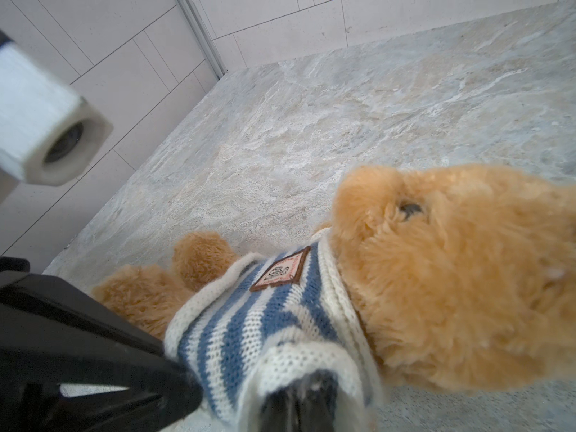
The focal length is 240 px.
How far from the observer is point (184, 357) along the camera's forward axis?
9.4 centimetres

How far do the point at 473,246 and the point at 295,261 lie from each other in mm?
69

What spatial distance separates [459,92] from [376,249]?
343 millimetres

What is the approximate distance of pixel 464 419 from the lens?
0.476 ft

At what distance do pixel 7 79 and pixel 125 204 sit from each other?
48.6cm

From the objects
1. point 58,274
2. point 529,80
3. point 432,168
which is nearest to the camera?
point 432,168

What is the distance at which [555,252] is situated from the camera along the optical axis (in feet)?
0.243

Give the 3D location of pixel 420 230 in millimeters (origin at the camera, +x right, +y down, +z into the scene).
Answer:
(47, 5, 85)

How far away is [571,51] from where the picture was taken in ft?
0.972

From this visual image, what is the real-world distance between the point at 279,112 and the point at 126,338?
1.464ft

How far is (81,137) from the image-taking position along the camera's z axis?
83 millimetres

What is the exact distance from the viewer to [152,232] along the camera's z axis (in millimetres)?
398

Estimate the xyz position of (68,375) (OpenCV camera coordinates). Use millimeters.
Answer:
(-68, 46, 72)

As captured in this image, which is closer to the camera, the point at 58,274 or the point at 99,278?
the point at 99,278

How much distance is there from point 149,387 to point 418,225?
112mm

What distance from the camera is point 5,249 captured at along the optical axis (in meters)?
0.464

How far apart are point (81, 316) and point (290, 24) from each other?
67.0 centimetres

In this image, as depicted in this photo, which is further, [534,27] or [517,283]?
[534,27]

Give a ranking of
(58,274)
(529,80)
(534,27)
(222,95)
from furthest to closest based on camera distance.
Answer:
(222,95) > (58,274) > (534,27) > (529,80)

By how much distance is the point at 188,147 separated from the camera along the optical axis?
0.536 meters

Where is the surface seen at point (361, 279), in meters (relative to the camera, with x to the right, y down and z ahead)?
(0.027, 0.023, 0.089)

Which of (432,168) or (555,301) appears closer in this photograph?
(555,301)

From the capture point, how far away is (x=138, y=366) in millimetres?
85
